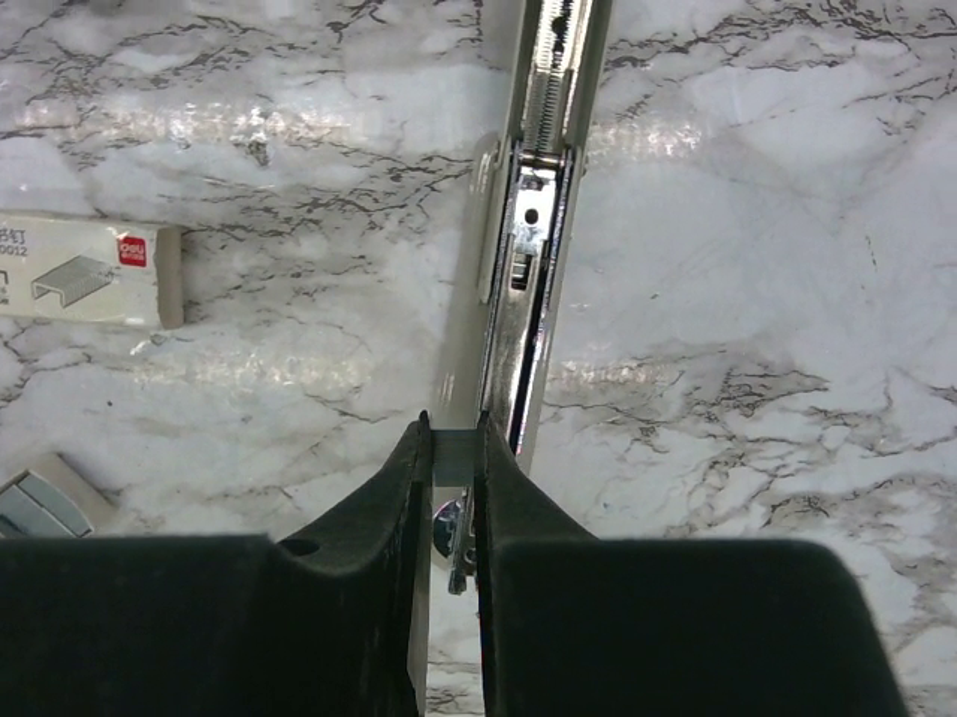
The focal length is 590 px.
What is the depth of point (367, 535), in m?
0.081
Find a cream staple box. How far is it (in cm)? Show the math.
Pixel: (75, 269)
Opposite edges: (87, 320), (95, 220)
Apparent span = sqrt((95 - 87)**2 + (320 - 220)**2) = 100 px
True span ~ 3.0 cm
Distance = focal length * true span / apparent span = 590 * 3.0 / 100 = 17.7 cm
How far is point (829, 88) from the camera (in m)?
0.181
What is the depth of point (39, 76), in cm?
16.8
